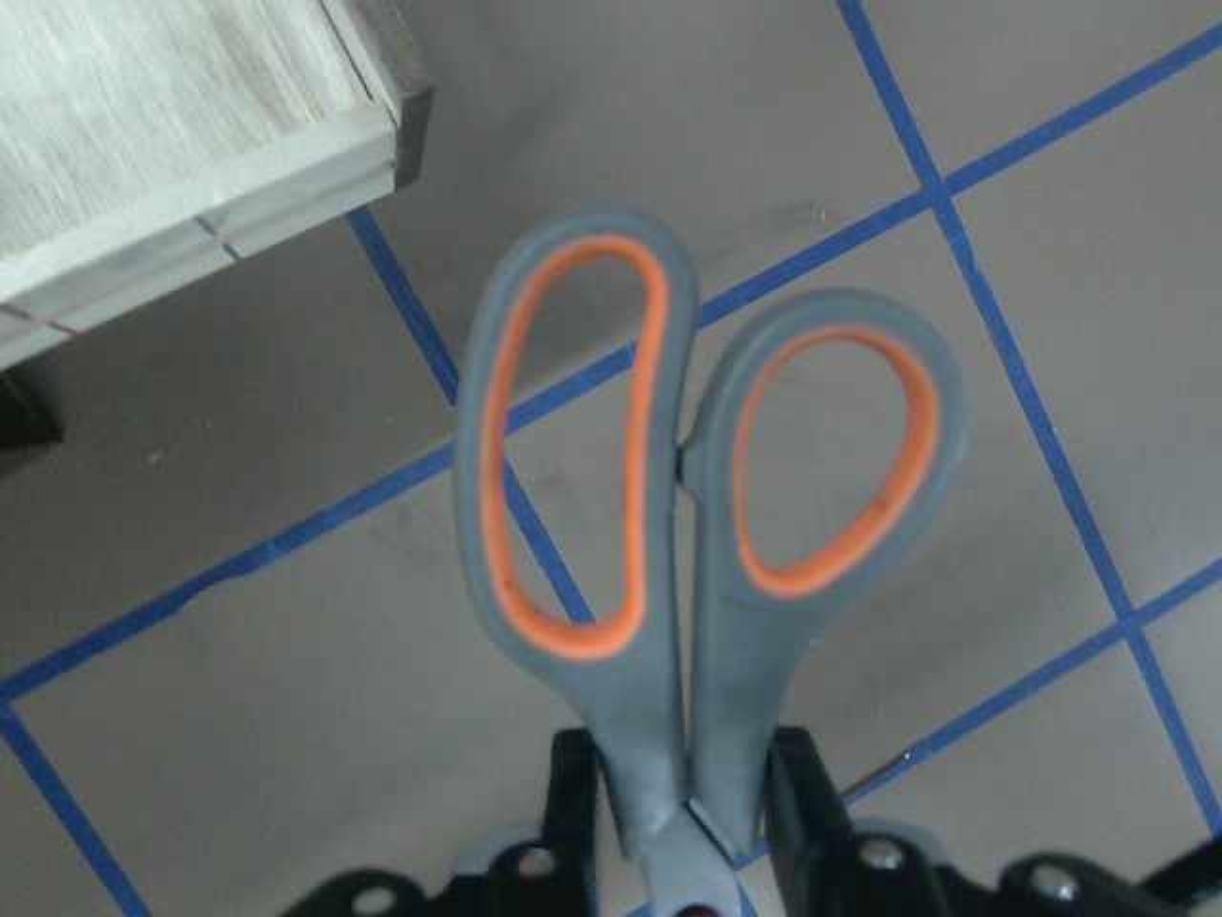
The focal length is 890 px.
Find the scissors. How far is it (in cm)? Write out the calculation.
Location: (684, 788)
Edge pixels: (455, 450), (820, 630)
Size in the image = √((820 − 455)² + (630 − 450)²) = 407 px
Real size ≈ 6.6 cm
Depth = focal length × real size ÷ size in the image = 890 × 6.6 ÷ 407 = 14.4 cm
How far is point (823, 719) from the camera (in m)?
0.43
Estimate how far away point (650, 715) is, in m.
0.14
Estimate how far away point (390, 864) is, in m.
0.41
